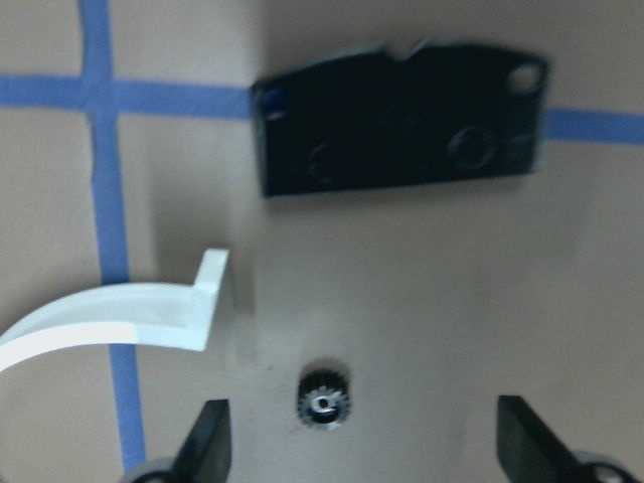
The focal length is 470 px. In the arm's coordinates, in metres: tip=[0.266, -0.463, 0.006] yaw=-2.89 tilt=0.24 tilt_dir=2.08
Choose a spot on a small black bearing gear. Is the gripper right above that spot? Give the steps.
Small black bearing gear: at (323, 394)
Where the gripper would land: (351, 364)
Error right in the image ≈ -0.013 m
Error up in the image ≈ -0.009 m
Image right, in the arm's axes = (cos(yaw), sin(yaw)) = (cos(-2.89), sin(-2.89)) = (-0.969, -0.249)
Image up, in the arm's axes = (-sin(yaw), cos(yaw)) = (0.249, -0.969)
Move = error right × image right + error up × image up = -0.013 × (-0.969, -0.249) + (-0.009) × (0.249, -0.969) = (0.010, 0.012) m
Goal = tip + move = (0.266, -0.463) + (0.010, 0.012) = (0.276, -0.451) m
Length of the move = √(0.010² + 0.012²) = 0.016 m
Lined up (within 0.02 m)? 0.016 < 0.02, so yes
